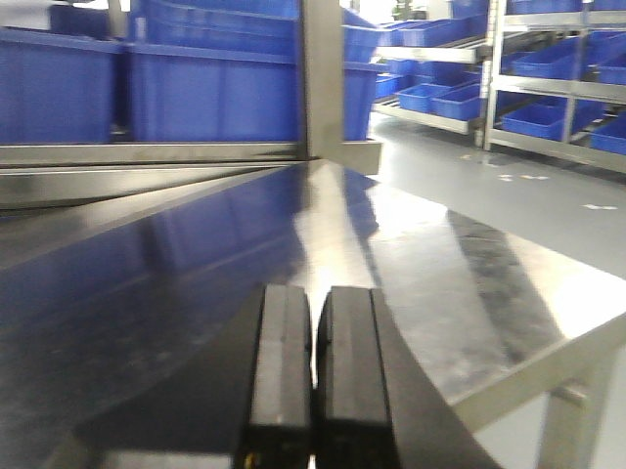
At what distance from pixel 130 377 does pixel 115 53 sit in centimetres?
55.7

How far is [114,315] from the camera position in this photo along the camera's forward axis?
0.379m

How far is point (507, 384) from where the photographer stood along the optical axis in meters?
0.302

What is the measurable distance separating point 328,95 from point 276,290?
0.700 meters

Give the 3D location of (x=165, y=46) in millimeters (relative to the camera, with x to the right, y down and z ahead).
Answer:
(-193, -240, 696)

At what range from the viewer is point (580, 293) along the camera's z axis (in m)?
0.385

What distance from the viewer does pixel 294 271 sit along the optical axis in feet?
1.455

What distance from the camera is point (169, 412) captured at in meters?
0.067

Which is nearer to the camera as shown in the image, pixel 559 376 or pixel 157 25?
pixel 559 376

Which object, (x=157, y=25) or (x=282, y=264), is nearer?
(x=282, y=264)

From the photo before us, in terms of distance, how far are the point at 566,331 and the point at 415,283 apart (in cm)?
11.7

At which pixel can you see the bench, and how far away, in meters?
[441,255], 0.463 meters

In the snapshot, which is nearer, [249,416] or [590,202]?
[249,416]

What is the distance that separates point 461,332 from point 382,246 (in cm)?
15.7

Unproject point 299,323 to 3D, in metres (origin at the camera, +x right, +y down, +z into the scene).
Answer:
(0.000, 0.022, 0.097)

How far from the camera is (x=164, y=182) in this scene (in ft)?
2.321

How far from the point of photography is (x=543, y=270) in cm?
42.6

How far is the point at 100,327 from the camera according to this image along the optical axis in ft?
1.187
